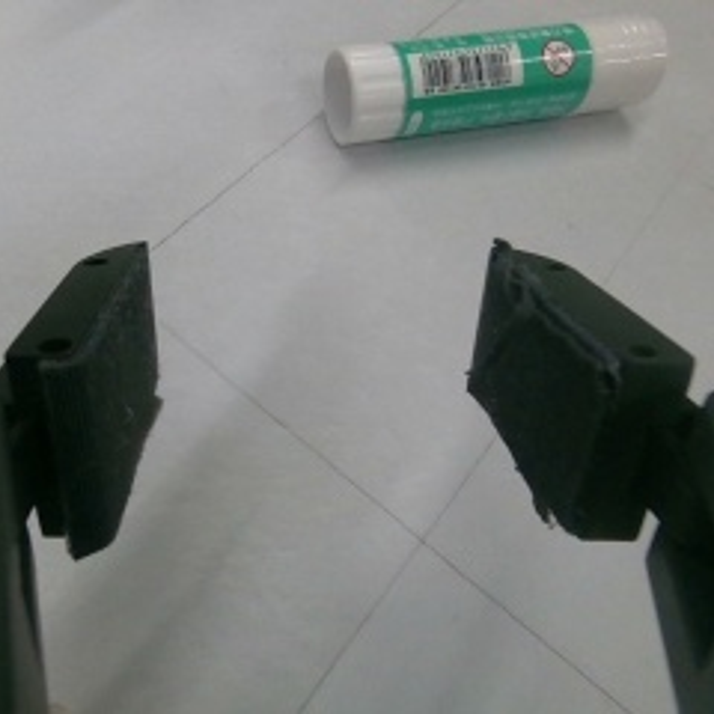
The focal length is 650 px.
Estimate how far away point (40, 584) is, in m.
0.124
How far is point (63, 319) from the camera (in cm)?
7.8
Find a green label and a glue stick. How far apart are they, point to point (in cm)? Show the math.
Green label: at (513, 75), depth ≈ 17.2 cm
Glue stick: at (415, 87), depth ≈ 16.7 cm
Offset in the image plane ≈ 2.8 cm
Depth offset = 17.2 − 16.7 = 0.5 cm
Distance = √(offset in the image plane² + depth offset²) = √(2.8² + 0.5²) = 2.8 cm
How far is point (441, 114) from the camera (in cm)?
17.4
